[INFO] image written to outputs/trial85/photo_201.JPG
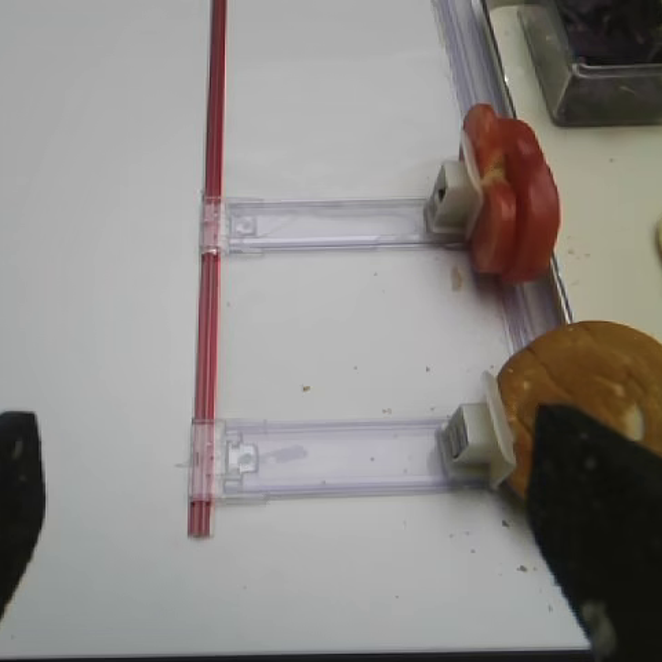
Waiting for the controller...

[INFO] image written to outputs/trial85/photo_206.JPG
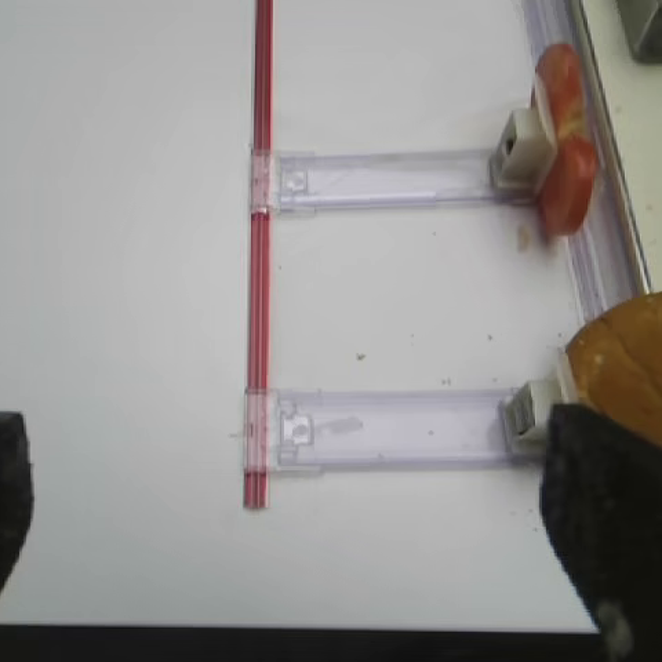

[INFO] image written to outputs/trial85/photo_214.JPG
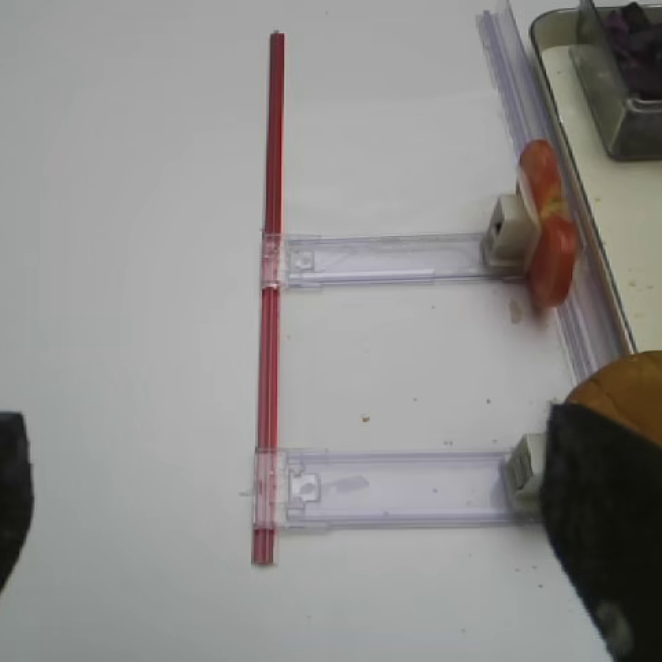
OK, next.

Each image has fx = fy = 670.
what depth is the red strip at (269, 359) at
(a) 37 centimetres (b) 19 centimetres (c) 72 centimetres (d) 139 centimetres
a
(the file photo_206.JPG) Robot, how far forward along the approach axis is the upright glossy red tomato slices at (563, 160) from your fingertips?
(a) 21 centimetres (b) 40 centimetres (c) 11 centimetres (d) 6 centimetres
a
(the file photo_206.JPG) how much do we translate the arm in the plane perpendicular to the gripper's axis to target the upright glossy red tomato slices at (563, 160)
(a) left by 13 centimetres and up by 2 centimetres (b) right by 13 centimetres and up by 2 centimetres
b
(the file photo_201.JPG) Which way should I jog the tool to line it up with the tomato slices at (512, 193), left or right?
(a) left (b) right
b
